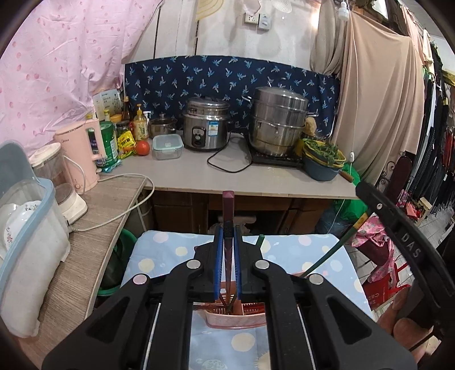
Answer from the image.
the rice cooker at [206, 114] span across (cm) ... 22.3
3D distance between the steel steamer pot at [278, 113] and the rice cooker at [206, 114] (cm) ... 34.2
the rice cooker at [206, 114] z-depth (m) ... 0.794
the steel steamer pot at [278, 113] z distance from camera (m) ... 0.716
